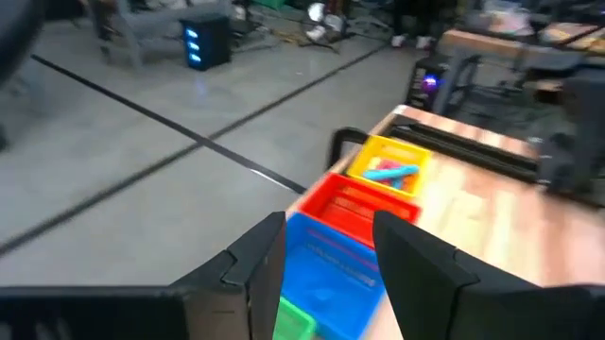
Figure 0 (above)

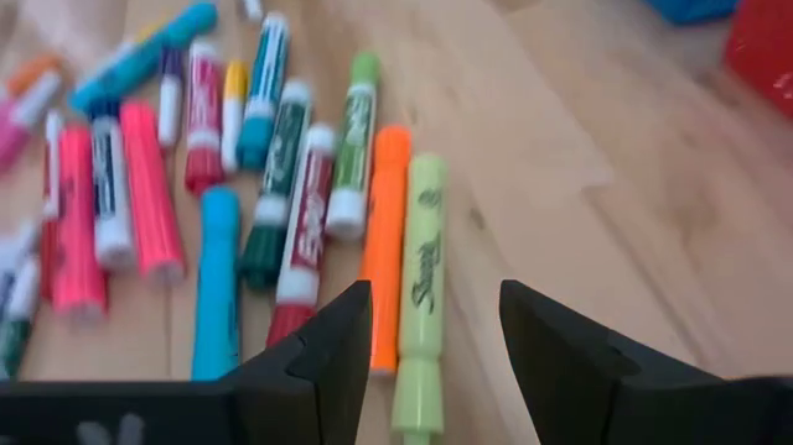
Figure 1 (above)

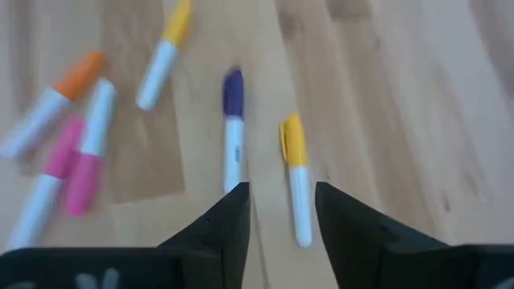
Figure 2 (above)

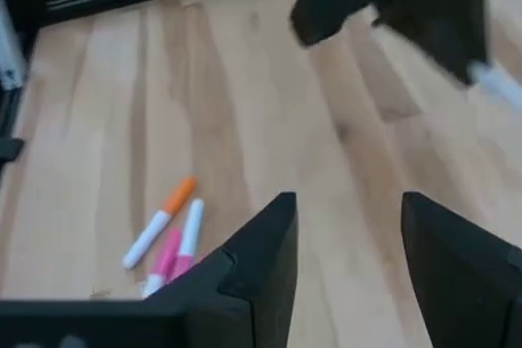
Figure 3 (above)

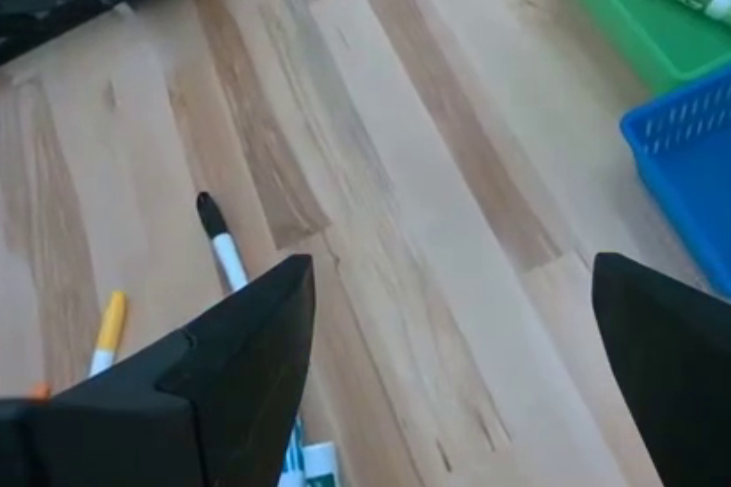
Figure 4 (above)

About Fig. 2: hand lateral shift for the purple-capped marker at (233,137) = 3 cm to the left
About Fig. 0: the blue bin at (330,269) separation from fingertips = 33 cm
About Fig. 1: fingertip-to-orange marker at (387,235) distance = 7 cm
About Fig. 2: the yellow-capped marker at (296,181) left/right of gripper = Right
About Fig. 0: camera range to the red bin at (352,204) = 51 cm
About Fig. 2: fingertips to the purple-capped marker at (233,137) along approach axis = 7 cm
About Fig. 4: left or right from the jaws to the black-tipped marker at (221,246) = Left
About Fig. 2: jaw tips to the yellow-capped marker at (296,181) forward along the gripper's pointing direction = 6 cm
